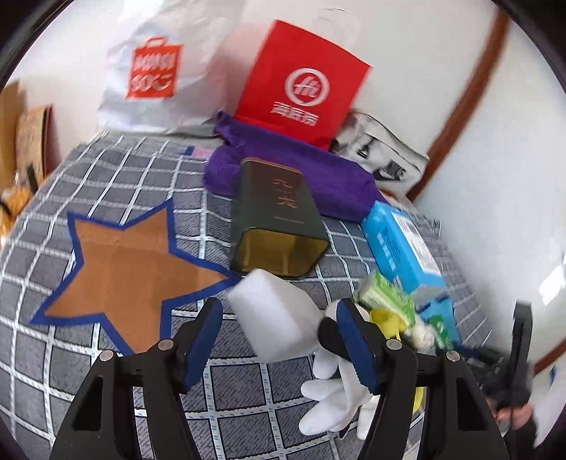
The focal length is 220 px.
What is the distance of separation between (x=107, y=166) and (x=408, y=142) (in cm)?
85.2

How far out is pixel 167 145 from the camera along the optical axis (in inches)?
11.46

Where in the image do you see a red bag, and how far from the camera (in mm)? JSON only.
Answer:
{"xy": [304, 85], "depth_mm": 341}

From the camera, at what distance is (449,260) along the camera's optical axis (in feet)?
1.52

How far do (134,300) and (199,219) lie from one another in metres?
0.11

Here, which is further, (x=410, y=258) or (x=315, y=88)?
(x=315, y=88)

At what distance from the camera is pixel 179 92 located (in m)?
0.24

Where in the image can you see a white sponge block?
[272,315]

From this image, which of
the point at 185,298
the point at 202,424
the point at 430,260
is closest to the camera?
the point at 202,424

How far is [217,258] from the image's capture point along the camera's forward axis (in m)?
0.20

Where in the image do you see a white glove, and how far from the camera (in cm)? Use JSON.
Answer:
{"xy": [329, 400], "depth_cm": 11.7}

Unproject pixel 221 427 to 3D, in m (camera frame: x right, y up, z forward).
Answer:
(-0.039, -0.122, 0.104)

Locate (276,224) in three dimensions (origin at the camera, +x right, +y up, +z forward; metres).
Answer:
(-0.002, 0.017, 0.170)

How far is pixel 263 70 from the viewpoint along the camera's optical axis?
1.015 ft

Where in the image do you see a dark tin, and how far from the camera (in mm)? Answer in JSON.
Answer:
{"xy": [279, 219], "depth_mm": 175}

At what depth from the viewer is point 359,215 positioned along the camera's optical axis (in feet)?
1.10

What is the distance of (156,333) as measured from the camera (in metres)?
0.13

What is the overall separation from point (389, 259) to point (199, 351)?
278 mm

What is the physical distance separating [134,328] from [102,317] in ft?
0.10

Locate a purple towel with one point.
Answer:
[311,177]

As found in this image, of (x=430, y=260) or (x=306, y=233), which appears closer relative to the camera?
(x=306, y=233)

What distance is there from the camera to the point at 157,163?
0.26m
